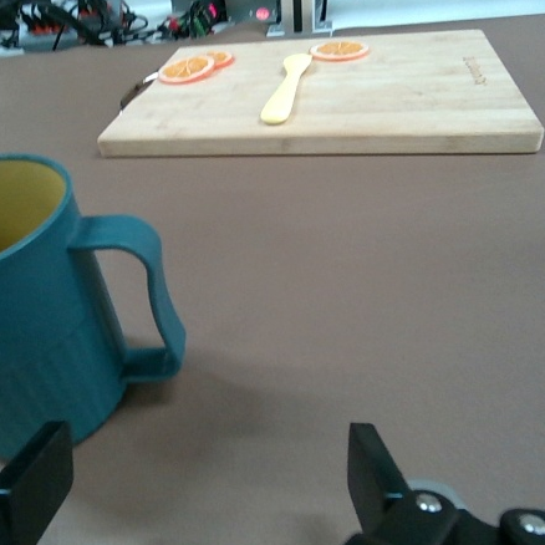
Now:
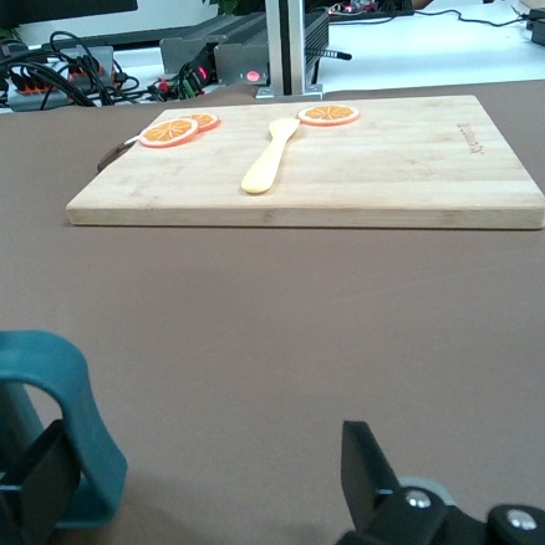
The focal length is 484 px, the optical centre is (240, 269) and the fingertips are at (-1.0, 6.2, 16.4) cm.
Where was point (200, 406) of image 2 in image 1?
[235, 298]
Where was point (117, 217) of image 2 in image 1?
[145, 148]
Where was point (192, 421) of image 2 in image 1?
[229, 309]
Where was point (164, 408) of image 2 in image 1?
[205, 300]
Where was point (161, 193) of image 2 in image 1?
[185, 125]
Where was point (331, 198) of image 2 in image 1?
[344, 127]
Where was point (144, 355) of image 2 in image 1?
[183, 261]
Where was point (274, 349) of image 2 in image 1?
[295, 254]
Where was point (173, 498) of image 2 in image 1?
[220, 363]
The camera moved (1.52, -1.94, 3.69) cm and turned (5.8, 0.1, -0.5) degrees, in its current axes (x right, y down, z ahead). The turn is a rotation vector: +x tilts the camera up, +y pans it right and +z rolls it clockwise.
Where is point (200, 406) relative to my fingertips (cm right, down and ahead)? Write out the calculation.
Same point in image 1: (235, 298)
Lens distortion: small
Without the rotation = (235, 298) rotated by (-5.8, -0.1, 0.5) degrees = (234, 348)
Disparity in y = 348 − 406 = -58 px
Pixels from centre = 348 − 269 = 79 px
Depth = (focal length × move down − pixels from centre × move ahead) / disparity = (484 × (-1.94) − 79 × 3.69) / (-58) = (-938.96 − 291.51) / (-58) = -1230.47 / (-58) = 21.2 cm
Right of the camera = (x − centre x) × depth / focal length = (200 − 240) × 21.2 / 484 = -1.8 cm
Down from the camera = (y − centre y) × depth / focal length = (406 − 269) × 21.2 / 484 = 6.0 cm
From the fingertips = (right, down, depth) − fingertips = (-1.8, 6.0, 21.2) − (-1.0, 6.2, 16.4) = (-0.8, -0.2, 4.8) cm
If I closed now, would that point be between the fingertips? no
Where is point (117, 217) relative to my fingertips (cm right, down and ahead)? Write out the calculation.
Same point in image 1: (145, 148)
Lens distortion: small
Without the rotation = (145, 148) rotated by (-5.8, -0.1, 0.5) degrees = (147, 198)
Disparity in x = 147 − 117 = 30 px
Pixels from centre = 147 − 240 = -93 px
Depth = (focal length × move right − pixels from centre × move ahead) / disparity = (484 × 1.52 − (-93) × 3.69) / 30 = (735.68 − (-343.17)) / 30 = 1078.85 / 30 = 36.0 cm
Right of the camera = (x − centre x) × depth / focal length = (117 − 240) × 36.0 / 484 = -9.1 cm
Down from the camera = (y − centre y) × depth / focal length = (217 − 269) × 36.0 / 484 = -3.9 cm
From the fingertips = (right, down, depth) − fingertips = (-9.1, -3.9, 36.0) − (-1.0, 6.2, 16.4) = (-8.1, -10.1, 19.6) cm
If I closed now, would that point be between the fingertips? no
